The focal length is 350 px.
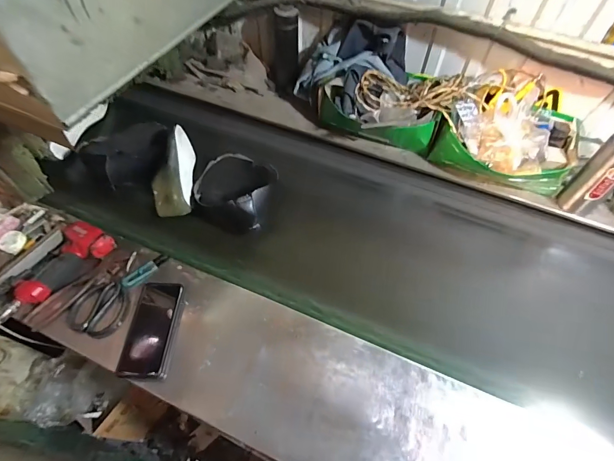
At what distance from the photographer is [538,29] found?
718 mm

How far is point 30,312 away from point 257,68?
850mm

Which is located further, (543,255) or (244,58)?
(244,58)

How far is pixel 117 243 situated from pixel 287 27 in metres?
0.686

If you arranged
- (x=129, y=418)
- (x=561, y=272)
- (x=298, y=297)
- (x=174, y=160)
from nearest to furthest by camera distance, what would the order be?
(x=298, y=297), (x=174, y=160), (x=561, y=272), (x=129, y=418)

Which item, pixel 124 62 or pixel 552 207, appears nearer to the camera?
pixel 124 62

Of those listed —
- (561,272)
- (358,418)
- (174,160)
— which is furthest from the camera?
(561,272)

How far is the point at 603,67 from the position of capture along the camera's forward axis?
0.730 metres

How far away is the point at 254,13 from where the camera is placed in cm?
99.2

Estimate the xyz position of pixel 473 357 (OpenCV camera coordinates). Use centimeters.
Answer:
(50.2, 38.1, 104.3)

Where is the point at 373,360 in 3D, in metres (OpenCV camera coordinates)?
(0.118, 0.231, 0.618)

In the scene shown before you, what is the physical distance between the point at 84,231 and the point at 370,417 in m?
0.654

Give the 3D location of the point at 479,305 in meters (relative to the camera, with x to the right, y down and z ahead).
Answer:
(0.516, 0.223, 1.031)

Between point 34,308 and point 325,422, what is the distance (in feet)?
1.895

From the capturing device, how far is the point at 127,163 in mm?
834

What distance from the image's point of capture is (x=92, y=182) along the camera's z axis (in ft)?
2.929

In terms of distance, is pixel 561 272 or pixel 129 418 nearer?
pixel 561 272

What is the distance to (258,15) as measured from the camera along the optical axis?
99.4cm

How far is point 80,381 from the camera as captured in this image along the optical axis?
102.5 cm

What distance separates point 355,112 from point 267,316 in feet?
1.787

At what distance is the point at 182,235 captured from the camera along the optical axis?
2.549ft

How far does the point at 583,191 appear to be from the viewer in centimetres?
79.1

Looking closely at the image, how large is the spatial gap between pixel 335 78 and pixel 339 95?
0.145 ft
